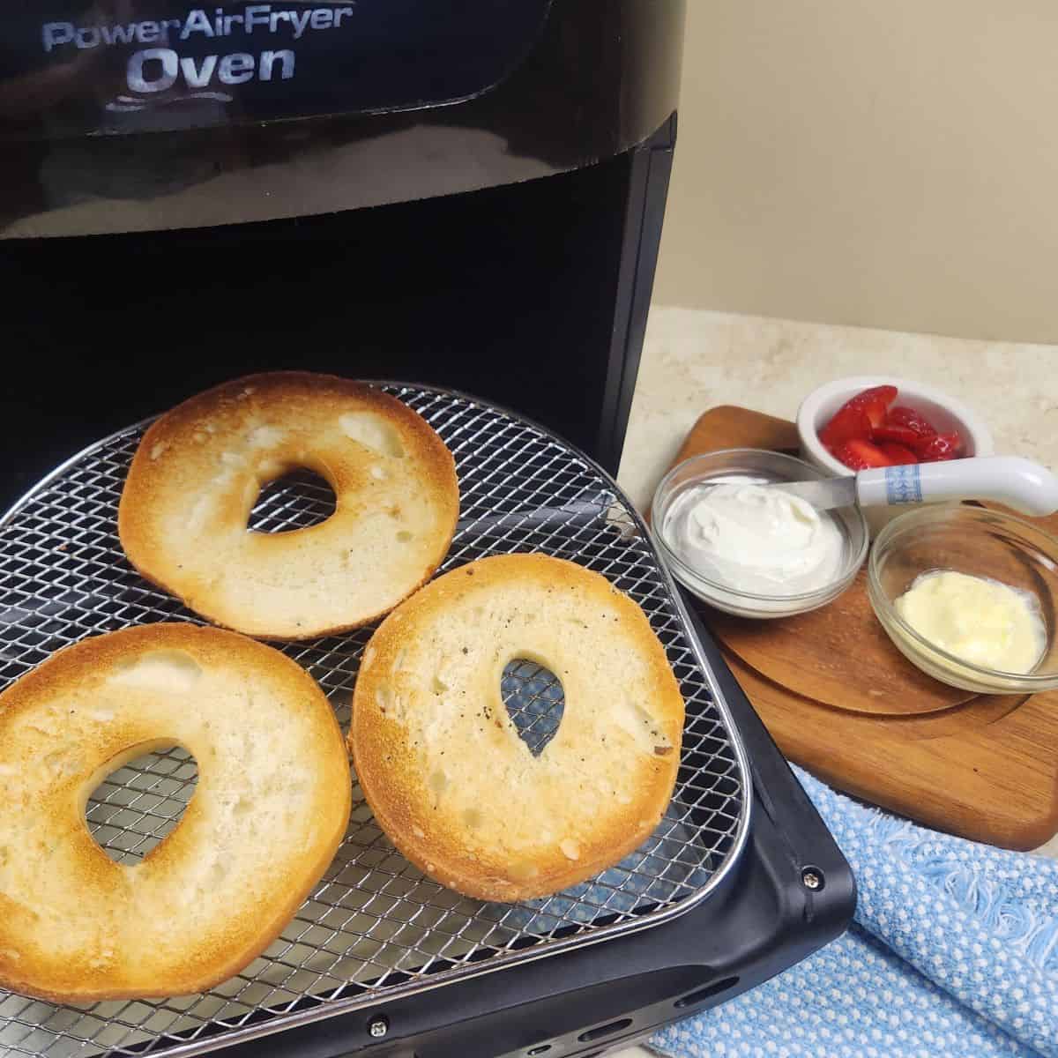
Prompt: What gripper opening do I need for the browned bagel crust at (476, 745) in inches? Roughly is fine.
Response: Around 4 in

Prompt: I'm wondering how far the white cream cheese at (756, 539) is from the white ceramic bowl at (905, 398). In inches, please. Roughly is fine.
Response: Around 5 in

Prompt: Determine the length of the white cream cheese at (756, 539). In inches, please. Roughly is fine.
Response: Around 3 in

